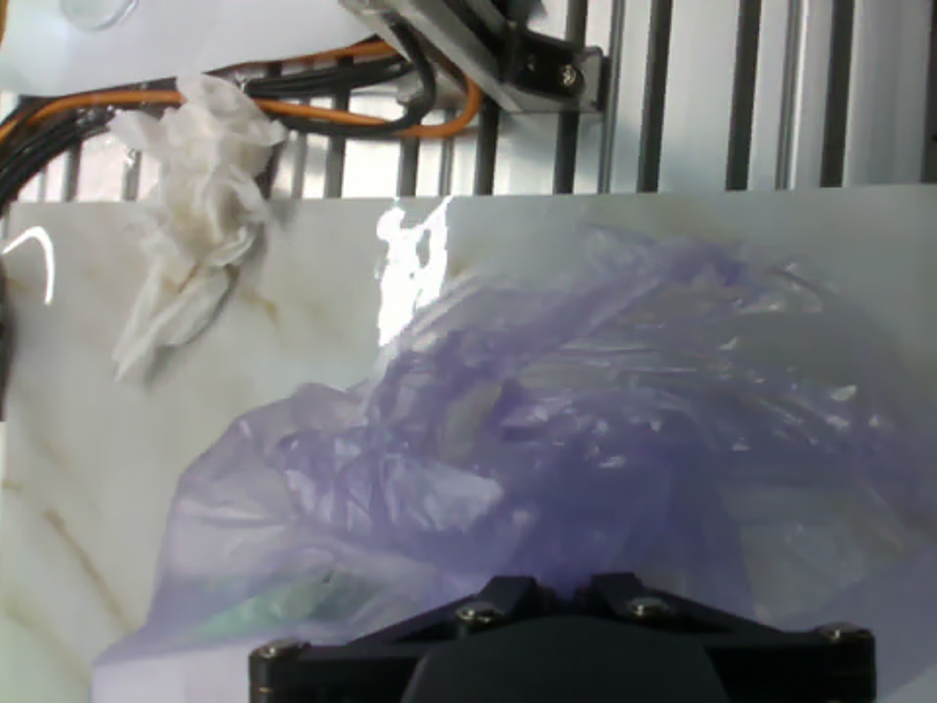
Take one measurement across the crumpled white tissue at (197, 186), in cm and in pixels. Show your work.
True span ≈ 12.6 cm
Edge pixels: (196, 77), (200, 332)
Apparent span = √((200 - 196)² + (332 - 77)²) = 255 px
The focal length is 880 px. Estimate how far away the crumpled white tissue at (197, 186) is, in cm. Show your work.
Distance = focal length · true span / apparent span = 880 · 12.6 / 255 = 43.5 cm
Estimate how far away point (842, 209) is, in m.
0.371
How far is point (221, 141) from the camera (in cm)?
42.4
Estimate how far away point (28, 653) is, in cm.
46.4
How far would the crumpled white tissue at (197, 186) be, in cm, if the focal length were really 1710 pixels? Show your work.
Distance = focal length · true span / apparent span = 1710 · 12.6 / 255 = 84.5 cm
